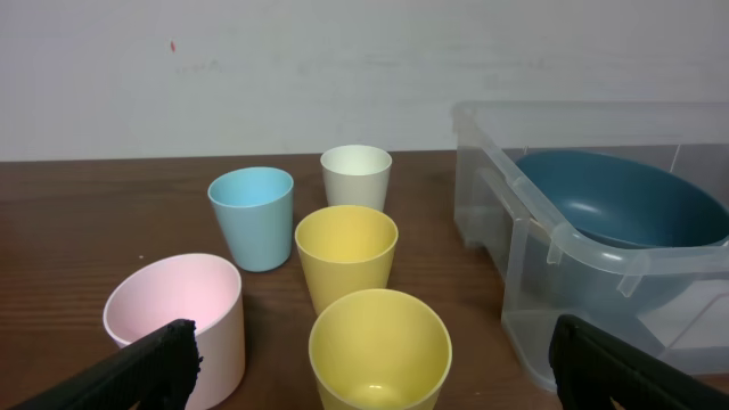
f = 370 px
<question>L/R offset to the pink cup at (186, 286) from the tips (metres)? Leave out the unit. Count right as positive.</question>
<answer>-0.127</answer>
<question>left/right distance from the fingertips to the light blue cup at (252, 193)
(in metres) Leave out the unit. Use signs: + is right.</question>
<answer>-0.113</answer>
<question>Would the gripper have to move left or right to meet the yellow cup at (345, 235)?</question>
<answer>left</answer>
